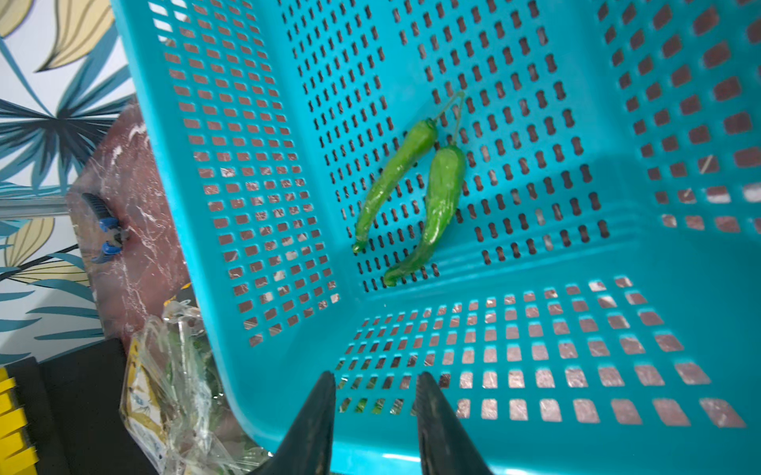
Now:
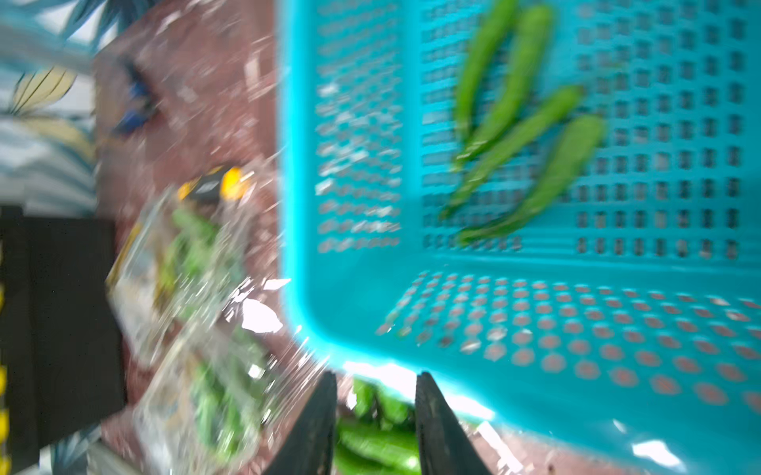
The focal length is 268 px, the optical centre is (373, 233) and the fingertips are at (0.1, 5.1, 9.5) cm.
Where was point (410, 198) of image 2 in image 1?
[339, 250]
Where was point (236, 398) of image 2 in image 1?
out of view
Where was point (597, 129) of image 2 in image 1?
[453, 157]
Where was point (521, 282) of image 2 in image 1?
[445, 307]
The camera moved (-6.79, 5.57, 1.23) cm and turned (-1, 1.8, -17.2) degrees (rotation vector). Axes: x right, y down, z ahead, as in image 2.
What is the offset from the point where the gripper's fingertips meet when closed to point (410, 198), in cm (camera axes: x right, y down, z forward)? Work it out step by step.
In image 1: (339, 250)
Lens distortion: small
Without the rotation = (339, 250) rotated by (1, -1.8, 17.2) degrees = (328, 233)
Parallax in x = 328 - 410 = -82 px
Pixels from centre = 328 - 373 = -45 px
Depth = (focal length * move right - pixels from centre * move ahead) / parallax = (268 * (-6.79) - (-45) * 1.23) / (-82) = (-1819.72 - (-55.35)) / (-82) = -1764.37 / (-82) = 21.5 cm
Right of the camera = (x - centre x) * depth / focal length = (410 - 373) * 21.5 / 268 = 3.0 cm
Down from the camera = (y - centre y) * depth / focal length = (198 - 233) * 21.5 / 268 = -2.8 cm
From the fingertips = (right, down, depth) - fingertips = (3.0, -2.8, 21.5) - (0.1, 5.1, 9.5) = (2.9, -7.9, 12.0) cm
Between the fingers? no
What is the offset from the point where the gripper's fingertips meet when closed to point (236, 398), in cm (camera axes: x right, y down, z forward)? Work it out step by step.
In image 1: out of view, so can't triangulate
Depth by eye ~ 25.7 cm
Right of the camera ~ -13.2 cm
Down from the camera ~ 14.9 cm
From the fingertips = (right, down, depth) - fingertips = (-13.2, 14.9, 25.7) - (0.1, 5.1, 9.5) = (-13.3, 9.8, 16.2) cm
Between the fingers? no
